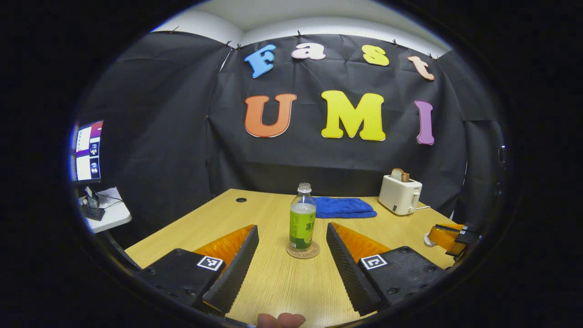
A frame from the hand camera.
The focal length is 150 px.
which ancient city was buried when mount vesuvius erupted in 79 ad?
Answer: pompeii was buried by the eruption, along with nearby herculaneum.
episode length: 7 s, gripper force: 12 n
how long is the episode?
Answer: 7 s
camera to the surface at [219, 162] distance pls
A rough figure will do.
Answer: roughly 0.75 m
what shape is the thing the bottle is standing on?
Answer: round and flat
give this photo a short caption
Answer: gripper view of a tabletop setup
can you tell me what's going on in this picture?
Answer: a gripper with two black and orange jaws is over a wooden table that has a bottle, a blue cloth and a toaster on it, with colorful letters on the black backdrop behind.
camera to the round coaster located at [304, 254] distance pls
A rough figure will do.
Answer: roughly 0.28 m
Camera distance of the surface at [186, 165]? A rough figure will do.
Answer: roughly 0.63 m
